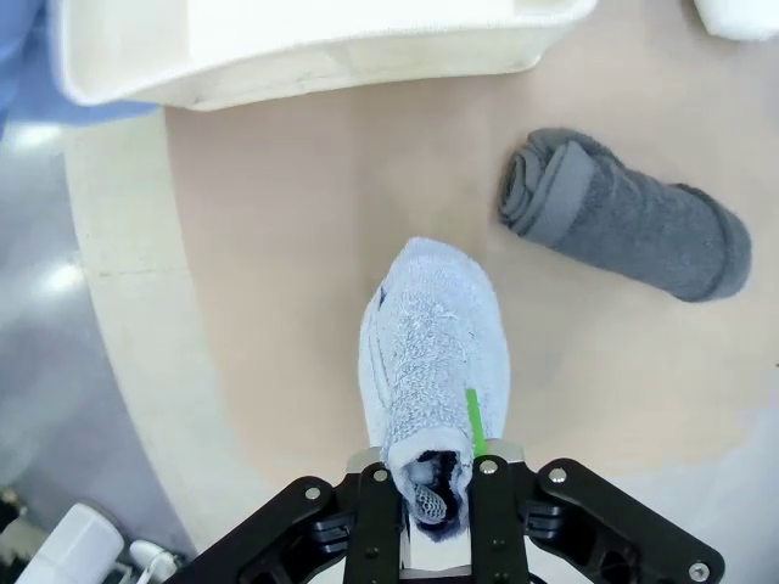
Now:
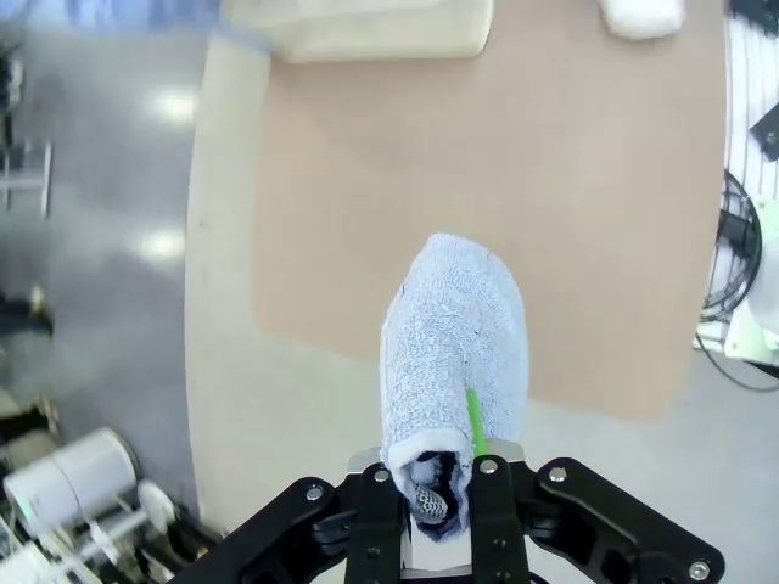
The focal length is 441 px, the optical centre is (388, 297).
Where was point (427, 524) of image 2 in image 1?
on the gripper
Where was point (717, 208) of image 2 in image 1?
out of view
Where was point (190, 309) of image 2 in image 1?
[119, 363]
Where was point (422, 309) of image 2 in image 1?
moved
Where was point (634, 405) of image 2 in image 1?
[716, 442]
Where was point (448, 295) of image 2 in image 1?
moved
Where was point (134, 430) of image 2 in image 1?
[104, 495]
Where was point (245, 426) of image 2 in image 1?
[217, 465]
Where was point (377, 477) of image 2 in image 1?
on the gripper
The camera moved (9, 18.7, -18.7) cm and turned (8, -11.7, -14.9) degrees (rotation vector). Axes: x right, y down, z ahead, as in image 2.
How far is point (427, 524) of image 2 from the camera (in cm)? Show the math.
In image 1: it moves with the camera, so can't triangulate
Estimated depth ≈ 11.1 cm
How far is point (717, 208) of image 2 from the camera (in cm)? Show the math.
In image 1: out of view, so can't triangulate
Estimated depth ≈ 39.1 cm
